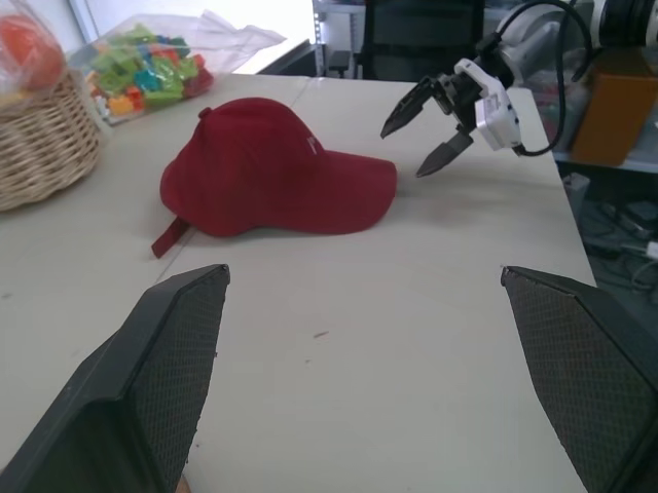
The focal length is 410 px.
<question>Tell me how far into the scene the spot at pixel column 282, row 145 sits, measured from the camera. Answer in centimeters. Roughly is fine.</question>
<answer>40 centimeters</answer>
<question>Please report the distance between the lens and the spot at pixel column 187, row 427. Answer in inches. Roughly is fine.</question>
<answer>3 inches</answer>
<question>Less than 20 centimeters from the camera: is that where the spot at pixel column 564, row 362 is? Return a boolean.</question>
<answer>true</answer>
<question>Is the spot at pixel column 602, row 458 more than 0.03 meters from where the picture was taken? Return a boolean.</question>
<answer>true</answer>
